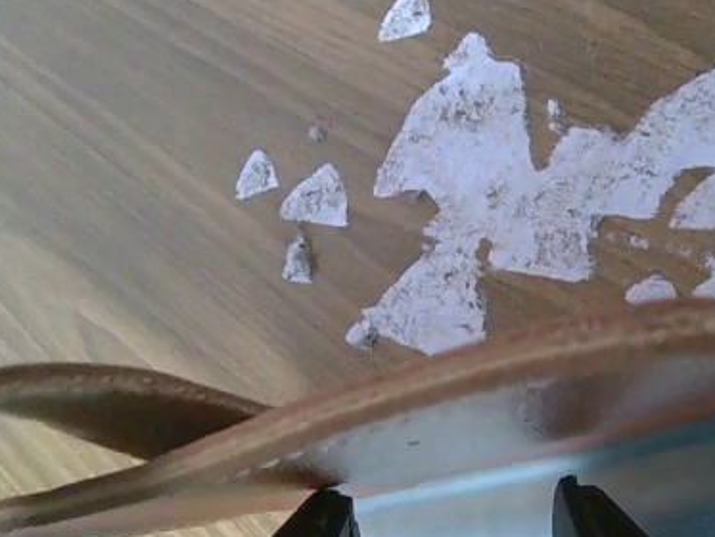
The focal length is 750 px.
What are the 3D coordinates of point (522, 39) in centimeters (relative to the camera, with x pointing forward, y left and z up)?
(11.6, -2.6, 3.6)

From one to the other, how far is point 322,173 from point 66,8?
0.090 m

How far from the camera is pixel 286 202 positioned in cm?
15.3

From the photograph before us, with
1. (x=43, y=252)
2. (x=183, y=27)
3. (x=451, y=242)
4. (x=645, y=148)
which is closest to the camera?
(x=645, y=148)

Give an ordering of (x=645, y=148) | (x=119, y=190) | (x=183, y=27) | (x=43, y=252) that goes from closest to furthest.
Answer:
(x=645, y=148), (x=183, y=27), (x=119, y=190), (x=43, y=252)

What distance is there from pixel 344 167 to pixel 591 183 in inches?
1.93

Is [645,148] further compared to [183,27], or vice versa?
[183,27]

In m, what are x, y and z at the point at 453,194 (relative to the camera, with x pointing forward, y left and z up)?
(0.128, -0.017, 0.013)

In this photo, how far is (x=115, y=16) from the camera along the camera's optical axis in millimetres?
179

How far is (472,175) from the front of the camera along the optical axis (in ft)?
0.409

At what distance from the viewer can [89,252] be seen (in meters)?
0.198

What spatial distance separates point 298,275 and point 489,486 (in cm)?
5.6

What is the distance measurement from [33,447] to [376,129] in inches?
6.04

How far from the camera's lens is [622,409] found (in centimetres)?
9.7

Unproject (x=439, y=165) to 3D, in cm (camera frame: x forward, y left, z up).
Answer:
(12.9, -1.4, 1.8)

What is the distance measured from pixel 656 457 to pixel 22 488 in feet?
0.640

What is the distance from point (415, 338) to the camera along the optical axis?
136 mm

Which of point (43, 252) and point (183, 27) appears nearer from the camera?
point (183, 27)

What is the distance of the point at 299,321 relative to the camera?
154mm

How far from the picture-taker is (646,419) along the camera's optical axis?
10.4cm

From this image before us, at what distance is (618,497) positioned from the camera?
113 millimetres

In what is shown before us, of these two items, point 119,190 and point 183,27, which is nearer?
point 183,27
